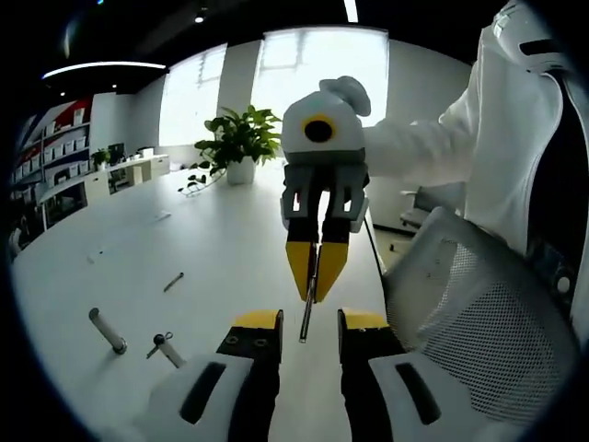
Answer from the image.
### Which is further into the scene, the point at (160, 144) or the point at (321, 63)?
point at (160, 144)

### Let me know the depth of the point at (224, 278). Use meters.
0.29

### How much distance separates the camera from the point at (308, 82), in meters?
2.06

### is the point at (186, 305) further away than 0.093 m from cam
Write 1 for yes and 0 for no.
1

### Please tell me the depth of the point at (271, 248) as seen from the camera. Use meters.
0.39

